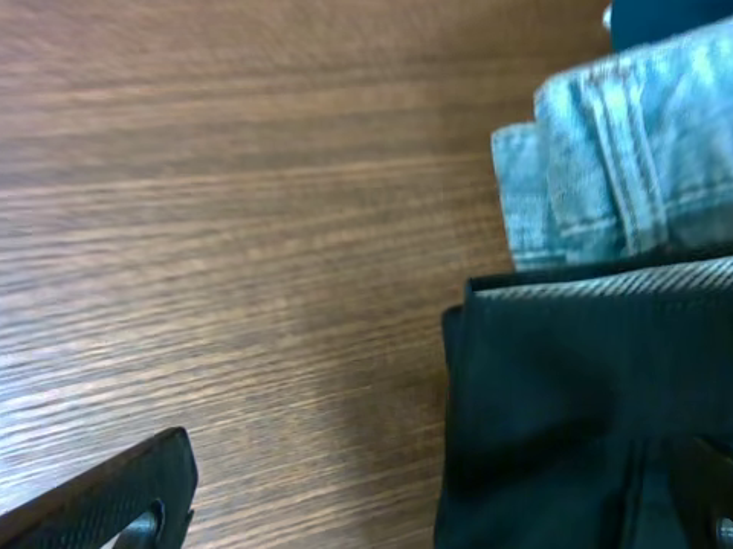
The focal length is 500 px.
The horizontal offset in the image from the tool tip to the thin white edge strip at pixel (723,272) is 7 cm right.
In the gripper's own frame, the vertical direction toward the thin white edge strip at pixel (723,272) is up.
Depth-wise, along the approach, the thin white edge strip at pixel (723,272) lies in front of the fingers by 4 cm.
